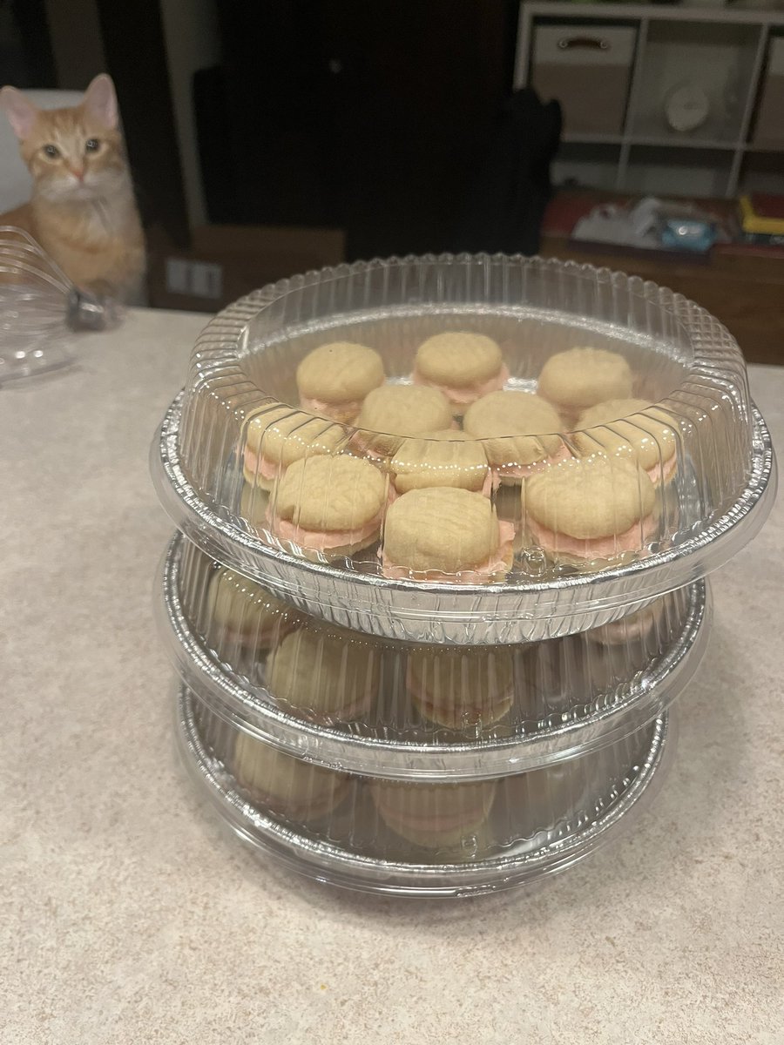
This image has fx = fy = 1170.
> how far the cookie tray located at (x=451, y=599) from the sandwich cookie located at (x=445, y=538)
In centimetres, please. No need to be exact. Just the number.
3
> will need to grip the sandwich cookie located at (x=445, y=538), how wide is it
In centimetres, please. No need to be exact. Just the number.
5
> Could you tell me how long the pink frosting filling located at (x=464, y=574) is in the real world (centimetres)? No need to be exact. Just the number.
5
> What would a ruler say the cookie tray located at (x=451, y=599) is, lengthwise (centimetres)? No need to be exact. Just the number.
23
